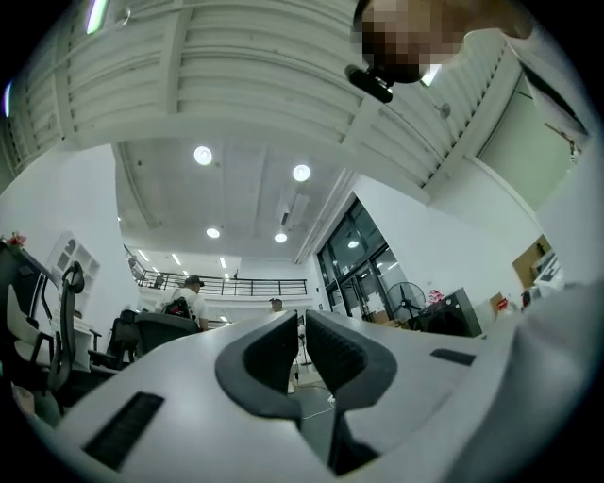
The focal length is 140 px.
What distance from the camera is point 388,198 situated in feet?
10.188

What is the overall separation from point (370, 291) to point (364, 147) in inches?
146.83

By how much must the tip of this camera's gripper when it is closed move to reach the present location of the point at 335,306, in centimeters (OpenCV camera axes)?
(138.5, 252.3, 521.4)

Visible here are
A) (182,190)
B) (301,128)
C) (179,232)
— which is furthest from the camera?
(179,232)

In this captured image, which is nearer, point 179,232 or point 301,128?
point 301,128

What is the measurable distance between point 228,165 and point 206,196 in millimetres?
1654

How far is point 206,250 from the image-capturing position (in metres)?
6.696

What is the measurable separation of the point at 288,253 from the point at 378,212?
5.511 meters

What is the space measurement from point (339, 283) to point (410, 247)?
10.192 ft

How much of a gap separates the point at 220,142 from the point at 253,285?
5963 millimetres

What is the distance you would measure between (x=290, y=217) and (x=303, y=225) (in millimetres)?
1102

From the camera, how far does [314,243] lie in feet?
21.876

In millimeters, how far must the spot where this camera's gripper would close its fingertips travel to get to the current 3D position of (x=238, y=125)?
1567

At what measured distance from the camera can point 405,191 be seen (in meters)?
1.903

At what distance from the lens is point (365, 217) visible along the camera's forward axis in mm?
4360

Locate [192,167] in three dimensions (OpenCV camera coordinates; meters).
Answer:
(-3.724, -2.559, 3.879)

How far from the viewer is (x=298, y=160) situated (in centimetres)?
450.3

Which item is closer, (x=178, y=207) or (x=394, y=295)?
(x=394, y=295)

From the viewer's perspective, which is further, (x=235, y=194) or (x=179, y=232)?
(x=179, y=232)

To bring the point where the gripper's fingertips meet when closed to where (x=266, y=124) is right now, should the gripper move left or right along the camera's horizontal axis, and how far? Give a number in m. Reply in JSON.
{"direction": "left", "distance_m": 0.320}

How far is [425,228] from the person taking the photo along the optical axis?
2.239m

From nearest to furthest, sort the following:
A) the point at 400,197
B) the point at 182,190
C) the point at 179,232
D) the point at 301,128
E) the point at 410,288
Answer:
the point at 301,128 → the point at 410,288 → the point at 400,197 → the point at 182,190 → the point at 179,232

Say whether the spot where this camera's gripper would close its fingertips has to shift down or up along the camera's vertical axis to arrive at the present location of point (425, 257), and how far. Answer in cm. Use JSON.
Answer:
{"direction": "down", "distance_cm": 24.0}

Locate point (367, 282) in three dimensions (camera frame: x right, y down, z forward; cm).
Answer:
(201.7, 123.3, 398.1)

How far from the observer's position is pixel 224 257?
7.067 meters

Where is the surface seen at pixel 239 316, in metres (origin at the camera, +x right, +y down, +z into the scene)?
(-3.130, 3.831, 6.483)

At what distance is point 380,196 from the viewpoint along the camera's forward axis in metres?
3.328
